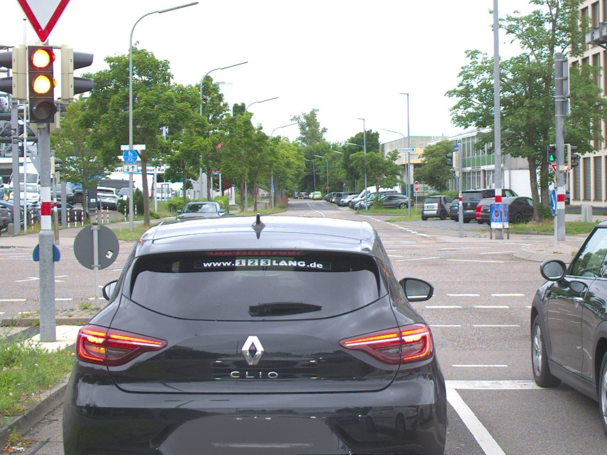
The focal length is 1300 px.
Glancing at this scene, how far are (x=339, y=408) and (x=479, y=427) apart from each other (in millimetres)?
3666

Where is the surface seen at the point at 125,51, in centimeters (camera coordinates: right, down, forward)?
(-764, -750, 5591)

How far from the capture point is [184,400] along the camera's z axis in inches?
215

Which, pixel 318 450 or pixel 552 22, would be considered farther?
pixel 552 22

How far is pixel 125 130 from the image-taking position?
186 feet

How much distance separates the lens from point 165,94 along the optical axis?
180ft

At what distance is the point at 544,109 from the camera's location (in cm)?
5552

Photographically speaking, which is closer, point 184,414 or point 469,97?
point 184,414

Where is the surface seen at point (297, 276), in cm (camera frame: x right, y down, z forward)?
(-3, 22, 573)

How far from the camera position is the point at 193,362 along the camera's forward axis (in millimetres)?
5385

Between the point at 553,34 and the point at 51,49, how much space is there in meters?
42.3

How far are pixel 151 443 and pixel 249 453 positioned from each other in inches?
15.6

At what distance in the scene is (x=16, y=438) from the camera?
794cm

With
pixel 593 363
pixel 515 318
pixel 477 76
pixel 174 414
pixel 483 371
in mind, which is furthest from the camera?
pixel 477 76

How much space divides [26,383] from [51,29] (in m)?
5.37

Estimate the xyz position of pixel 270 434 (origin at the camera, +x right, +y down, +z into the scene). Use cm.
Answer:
(-14, 86, 540)

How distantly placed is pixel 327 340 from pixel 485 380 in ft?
19.9

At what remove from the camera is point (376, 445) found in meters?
5.36

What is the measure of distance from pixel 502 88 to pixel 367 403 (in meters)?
53.2

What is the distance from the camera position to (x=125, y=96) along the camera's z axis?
54920 mm

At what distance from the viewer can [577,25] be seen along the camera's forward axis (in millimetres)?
56909

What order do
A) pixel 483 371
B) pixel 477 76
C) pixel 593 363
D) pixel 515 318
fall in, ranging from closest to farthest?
pixel 593 363, pixel 483 371, pixel 515 318, pixel 477 76
